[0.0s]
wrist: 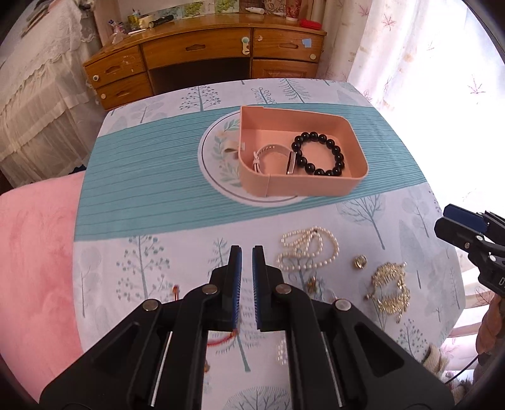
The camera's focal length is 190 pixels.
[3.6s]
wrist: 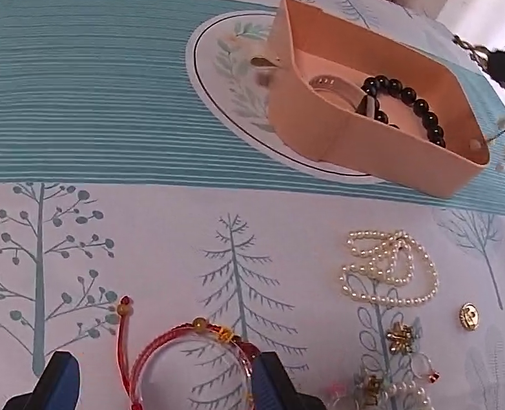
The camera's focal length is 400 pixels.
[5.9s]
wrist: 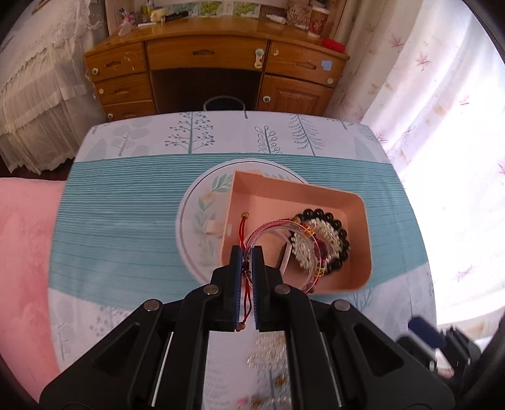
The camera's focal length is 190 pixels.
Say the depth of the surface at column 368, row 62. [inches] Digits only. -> 18.8
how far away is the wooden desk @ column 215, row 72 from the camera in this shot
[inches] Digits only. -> 27.4
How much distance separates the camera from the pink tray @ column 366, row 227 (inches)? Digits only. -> 8.4
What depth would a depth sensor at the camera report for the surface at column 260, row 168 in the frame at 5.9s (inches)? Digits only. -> 11.6
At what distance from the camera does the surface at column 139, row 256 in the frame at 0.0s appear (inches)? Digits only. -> 8.3
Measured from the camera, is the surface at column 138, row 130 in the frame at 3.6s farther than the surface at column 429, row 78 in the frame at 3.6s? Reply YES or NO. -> NO
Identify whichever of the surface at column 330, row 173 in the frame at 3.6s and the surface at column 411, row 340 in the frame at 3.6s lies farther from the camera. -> surface at column 330, row 173 in the frame at 3.6s
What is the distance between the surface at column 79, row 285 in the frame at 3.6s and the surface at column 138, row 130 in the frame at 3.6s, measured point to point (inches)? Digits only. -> 4.2
